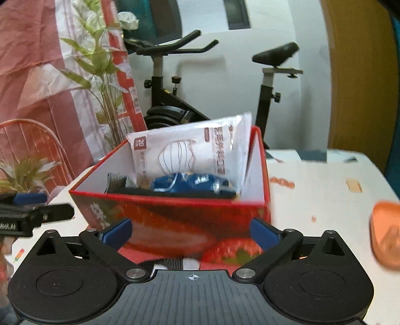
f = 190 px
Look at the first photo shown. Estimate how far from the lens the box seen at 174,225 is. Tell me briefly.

That's 8.7 inches.

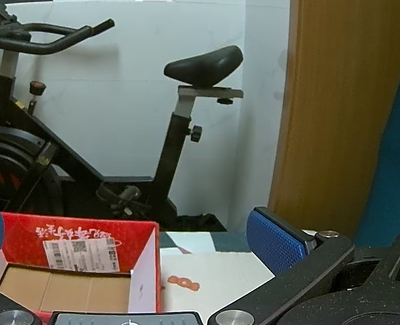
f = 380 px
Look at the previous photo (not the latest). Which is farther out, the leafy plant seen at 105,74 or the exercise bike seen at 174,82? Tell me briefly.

Looks like the exercise bike.

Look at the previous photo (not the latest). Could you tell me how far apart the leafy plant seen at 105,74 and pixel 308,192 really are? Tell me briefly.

Approximately 32.6 inches.

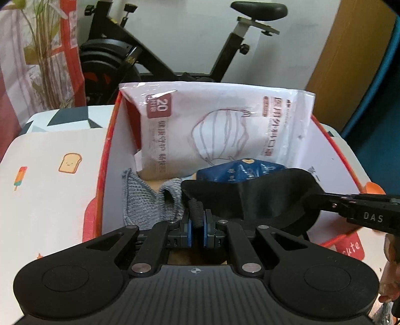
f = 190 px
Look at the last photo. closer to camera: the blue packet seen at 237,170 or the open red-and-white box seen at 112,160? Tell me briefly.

The open red-and-white box, I think.

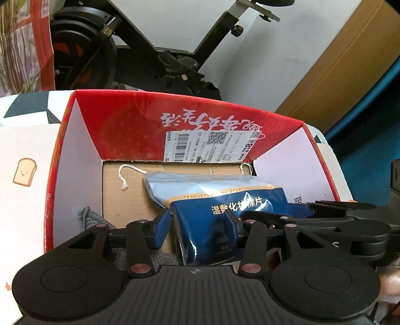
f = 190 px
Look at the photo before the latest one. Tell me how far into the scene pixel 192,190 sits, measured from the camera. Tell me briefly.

Approximately 6.1 inches.

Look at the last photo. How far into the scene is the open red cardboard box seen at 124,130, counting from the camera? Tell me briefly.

It's 7.5 inches away.

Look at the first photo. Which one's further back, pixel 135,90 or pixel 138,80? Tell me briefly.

Pixel 138,80 is farther.

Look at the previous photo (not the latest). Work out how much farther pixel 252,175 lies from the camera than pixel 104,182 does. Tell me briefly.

Just about 3.9 inches.

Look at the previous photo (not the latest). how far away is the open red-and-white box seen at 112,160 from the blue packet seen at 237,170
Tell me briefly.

Roughly 5.7 inches.

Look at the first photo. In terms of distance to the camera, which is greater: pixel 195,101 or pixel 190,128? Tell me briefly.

I'd go with pixel 195,101.

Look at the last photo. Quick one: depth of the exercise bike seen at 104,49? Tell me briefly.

The exercise bike seen at 104,49 sits about 21.6 inches away.

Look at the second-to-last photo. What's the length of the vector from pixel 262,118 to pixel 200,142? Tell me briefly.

Approximately 3.8 inches.

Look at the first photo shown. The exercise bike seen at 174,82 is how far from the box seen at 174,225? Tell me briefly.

It comes to 33.7 inches.

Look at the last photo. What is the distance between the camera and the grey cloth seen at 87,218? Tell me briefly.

5.3 inches, roughly.

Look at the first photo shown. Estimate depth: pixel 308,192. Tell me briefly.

That's 13.2 inches.

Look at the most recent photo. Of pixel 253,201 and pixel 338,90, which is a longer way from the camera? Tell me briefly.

pixel 338,90

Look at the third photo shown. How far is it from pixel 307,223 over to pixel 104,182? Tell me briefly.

About 7.8 inches.

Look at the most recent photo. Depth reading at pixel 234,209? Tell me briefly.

Roughly 6.5 inches.

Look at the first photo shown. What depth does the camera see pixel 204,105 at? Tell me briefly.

Looks like 46.2 inches.

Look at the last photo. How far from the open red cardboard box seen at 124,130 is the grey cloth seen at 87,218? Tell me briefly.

~3.9 inches

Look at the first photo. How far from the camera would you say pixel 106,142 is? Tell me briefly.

About 28.4 inches from the camera.

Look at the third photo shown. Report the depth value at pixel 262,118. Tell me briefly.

9.8 inches, roughly.

